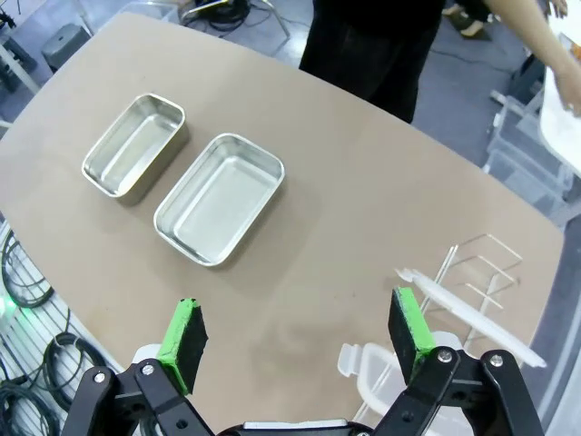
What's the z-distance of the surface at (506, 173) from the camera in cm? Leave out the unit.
138.0
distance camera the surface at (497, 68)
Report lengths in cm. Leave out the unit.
169.6
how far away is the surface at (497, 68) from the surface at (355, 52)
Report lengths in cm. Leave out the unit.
174.0
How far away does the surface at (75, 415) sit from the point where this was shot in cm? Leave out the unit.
6.5
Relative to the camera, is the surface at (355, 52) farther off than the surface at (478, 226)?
Yes
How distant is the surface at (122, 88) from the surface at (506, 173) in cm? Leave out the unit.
162.3
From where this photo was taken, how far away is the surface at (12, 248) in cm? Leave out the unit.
64.0
